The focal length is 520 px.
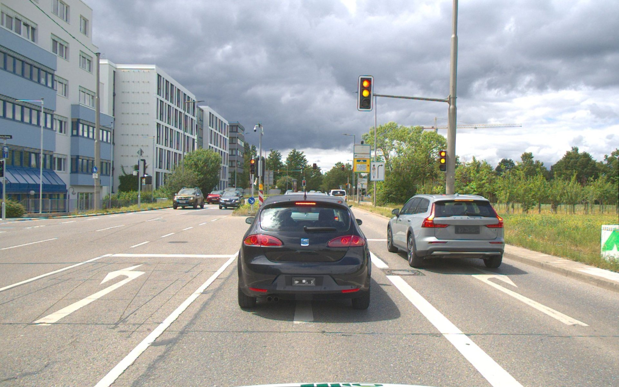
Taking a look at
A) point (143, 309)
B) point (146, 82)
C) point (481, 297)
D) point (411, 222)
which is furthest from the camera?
point (146, 82)

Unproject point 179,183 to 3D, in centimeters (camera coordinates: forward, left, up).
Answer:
(5105, 1328, 70)

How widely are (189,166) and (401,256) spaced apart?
4994cm

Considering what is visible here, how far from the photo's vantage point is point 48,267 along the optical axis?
10.3m

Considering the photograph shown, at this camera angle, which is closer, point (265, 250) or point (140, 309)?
point (265, 250)

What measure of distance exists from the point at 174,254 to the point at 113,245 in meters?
3.21

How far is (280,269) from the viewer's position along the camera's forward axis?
6.29 meters

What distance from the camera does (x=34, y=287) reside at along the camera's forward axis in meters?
8.22

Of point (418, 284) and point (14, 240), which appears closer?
point (418, 284)

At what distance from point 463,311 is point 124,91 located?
78617 millimetres

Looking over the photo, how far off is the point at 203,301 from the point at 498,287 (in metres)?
4.71

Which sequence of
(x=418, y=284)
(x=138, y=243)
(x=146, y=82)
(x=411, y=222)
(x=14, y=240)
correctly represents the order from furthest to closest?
(x=146, y=82) > (x=14, y=240) > (x=138, y=243) > (x=411, y=222) > (x=418, y=284)

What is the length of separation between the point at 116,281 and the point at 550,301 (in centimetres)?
682

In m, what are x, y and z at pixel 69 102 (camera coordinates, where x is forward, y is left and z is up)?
(53.85, 25.31, 8.68)

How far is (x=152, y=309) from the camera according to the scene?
6738 mm

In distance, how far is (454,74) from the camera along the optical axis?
22.4 m

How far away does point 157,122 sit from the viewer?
77.8 m

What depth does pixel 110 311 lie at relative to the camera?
656 cm

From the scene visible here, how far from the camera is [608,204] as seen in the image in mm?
71023

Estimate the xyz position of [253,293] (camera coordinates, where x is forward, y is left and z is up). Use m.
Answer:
(6.35, 0.74, -1.19)

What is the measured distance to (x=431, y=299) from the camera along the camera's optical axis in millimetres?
7495

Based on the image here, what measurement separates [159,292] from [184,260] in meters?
3.74

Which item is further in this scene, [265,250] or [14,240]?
[14,240]
